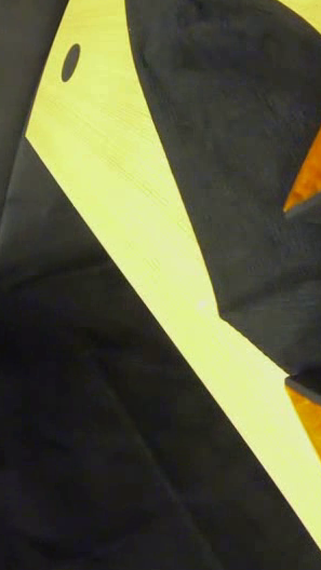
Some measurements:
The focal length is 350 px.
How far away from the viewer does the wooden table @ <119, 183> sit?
0.220 meters.

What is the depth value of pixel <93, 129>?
0.254 meters.

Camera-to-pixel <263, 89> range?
0.136 meters.

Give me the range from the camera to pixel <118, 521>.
0.337 meters.

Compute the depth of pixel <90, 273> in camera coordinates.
0.837 meters.

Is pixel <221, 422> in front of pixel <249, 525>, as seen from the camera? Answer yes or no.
No.

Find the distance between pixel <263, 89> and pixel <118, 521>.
0.441 meters.

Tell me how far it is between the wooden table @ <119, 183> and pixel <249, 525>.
0.456 meters.

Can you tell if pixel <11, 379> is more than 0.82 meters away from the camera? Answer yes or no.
No.

